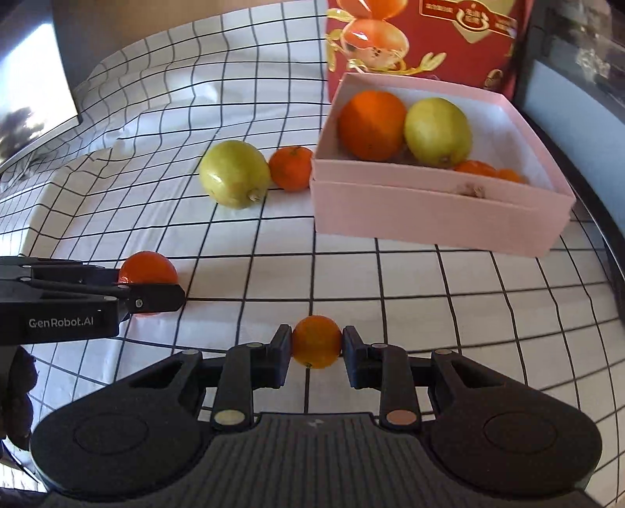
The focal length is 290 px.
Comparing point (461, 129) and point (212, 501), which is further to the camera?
point (461, 129)

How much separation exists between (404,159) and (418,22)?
0.18 metres

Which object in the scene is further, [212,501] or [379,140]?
[379,140]

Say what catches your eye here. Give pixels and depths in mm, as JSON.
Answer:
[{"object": "open pink box", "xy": [429, 218], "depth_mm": 196}, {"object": "tangerine", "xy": [291, 167], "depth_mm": 243}, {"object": "red printed carton", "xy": [425, 35], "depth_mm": 237}]

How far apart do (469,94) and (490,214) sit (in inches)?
7.74

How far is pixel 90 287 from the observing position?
11.8 centimetres

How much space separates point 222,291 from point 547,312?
251 millimetres

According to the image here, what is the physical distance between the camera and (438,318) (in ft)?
0.59

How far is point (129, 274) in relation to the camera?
6.65 inches

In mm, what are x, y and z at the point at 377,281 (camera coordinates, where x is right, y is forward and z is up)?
(44, 202, -13)

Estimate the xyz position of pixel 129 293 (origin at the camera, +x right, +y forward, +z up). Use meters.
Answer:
(-0.105, 0.139, -0.017)

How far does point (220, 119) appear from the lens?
1.206 ft

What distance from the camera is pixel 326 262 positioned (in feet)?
0.71

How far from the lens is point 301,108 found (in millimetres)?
379

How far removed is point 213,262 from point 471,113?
0.34m

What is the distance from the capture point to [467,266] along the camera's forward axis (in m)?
0.20

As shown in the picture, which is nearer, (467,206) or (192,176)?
(467,206)

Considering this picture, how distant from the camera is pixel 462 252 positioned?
8.23 inches
